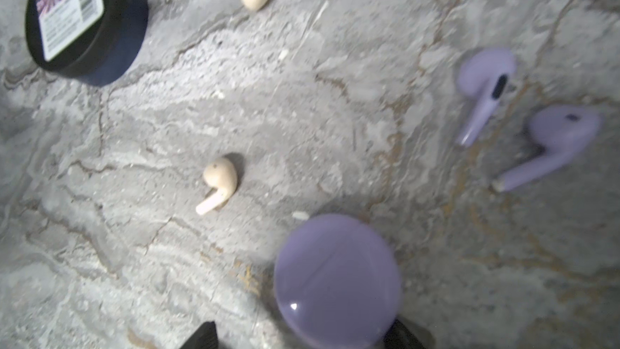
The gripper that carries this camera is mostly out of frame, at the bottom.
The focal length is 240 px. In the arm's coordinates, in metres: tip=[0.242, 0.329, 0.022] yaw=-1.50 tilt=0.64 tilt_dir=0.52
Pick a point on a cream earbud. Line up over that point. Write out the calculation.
Cream earbud: at (218, 182)
Spot straight below the gripper: (304, 336)
Gap right in the picture ~ -0.045 m
Gap up in the picture ~ 0.060 m
Picture right, in the arm's axes = (cos(yaw), sin(yaw)) = (cos(-1.50), sin(-1.50)) = (0.071, -0.997)
Picture up, in the arm's axes = (-sin(yaw), cos(yaw)) = (0.997, 0.071)
Move = gap right * picture right + gap up * picture up = -0.045 * (0.071, -0.997) + 0.060 * (0.997, 0.071) = (0.057, 0.049) m
Target = tip + move = (0.242, 0.329) + (0.057, 0.049) = (0.299, 0.378) m
Length of the move = sqrt(0.057**2 + 0.049**2) = 0.075 m
Lined up before the move (within 0.02 m)? 0.075 >= 0.02, so no
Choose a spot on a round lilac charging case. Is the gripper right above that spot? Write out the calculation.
Round lilac charging case: at (338, 283)
Spot straight below the gripper: (304, 336)
Gap right in the picture ~ 0.016 m
Gap up in the picture ~ 0.022 m
Picture right, in the arm's axes = (cos(yaw), sin(yaw)) = (cos(-1.50), sin(-1.50)) = (0.071, -0.997)
Picture up, in the arm's axes = (-sin(yaw), cos(yaw)) = (0.997, 0.071)
Move = gap right * picture right + gap up * picture up = 0.016 * (0.071, -0.997) + 0.022 * (0.997, 0.071) = (0.023, -0.014) m
Target = tip + move = (0.242, 0.329) + (0.023, -0.014) = (0.265, 0.315) m
Length of the move = sqrt(0.023**2 + (-0.014)**2) = 0.027 m
Lined up (within 0.02 m)? 0.027 >= 0.02, so no
